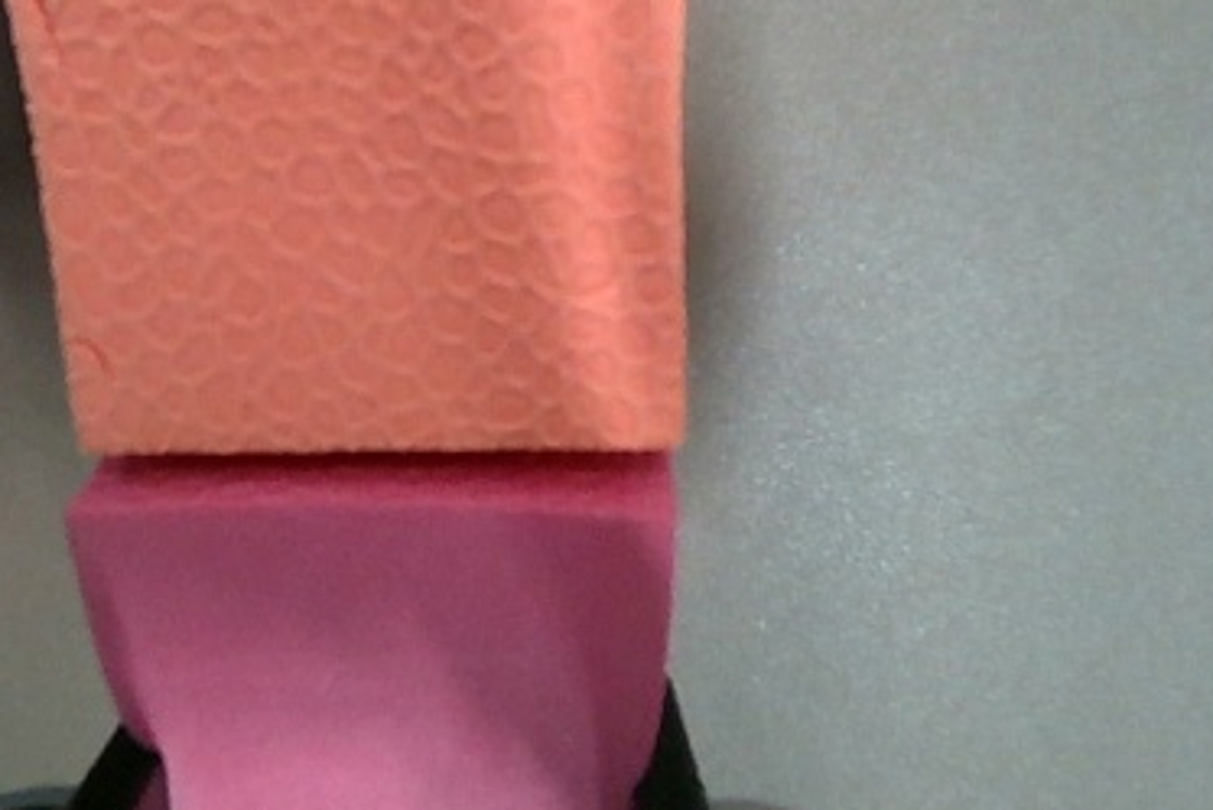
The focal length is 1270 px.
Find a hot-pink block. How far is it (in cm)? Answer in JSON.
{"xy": [385, 661], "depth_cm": 12.5}
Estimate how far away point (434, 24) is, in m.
0.107
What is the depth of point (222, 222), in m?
0.113
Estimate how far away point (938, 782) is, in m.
0.193
